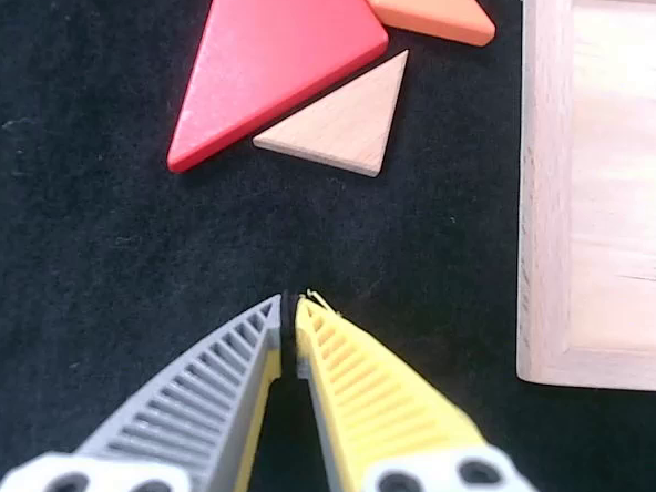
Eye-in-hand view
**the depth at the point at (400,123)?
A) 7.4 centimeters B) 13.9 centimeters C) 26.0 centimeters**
B

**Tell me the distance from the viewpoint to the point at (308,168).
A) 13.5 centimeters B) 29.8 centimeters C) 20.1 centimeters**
A

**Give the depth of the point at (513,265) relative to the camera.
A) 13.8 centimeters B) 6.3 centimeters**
A

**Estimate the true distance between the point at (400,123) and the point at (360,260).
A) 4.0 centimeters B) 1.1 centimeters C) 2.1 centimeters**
A

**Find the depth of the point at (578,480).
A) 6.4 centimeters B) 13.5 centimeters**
B

